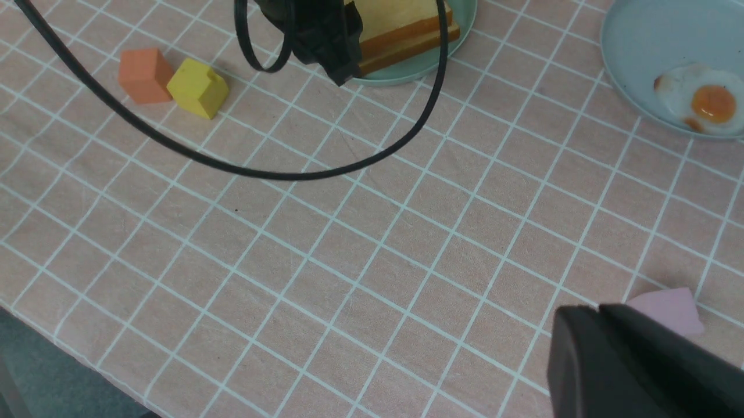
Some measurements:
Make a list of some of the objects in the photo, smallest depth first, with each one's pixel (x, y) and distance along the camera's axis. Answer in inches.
1. pink block: [676, 309]; 15.1 in
2. fried egg: [707, 100]; 18.7 in
3. yellow block: [195, 86]; 18.7 in
4. orange block: [145, 75]; 18.9 in
5. bread slice: [400, 51]; 19.7 in
6. green plate: [416, 67]; 20.1 in
7. light blue plate: [641, 40]; 20.1 in

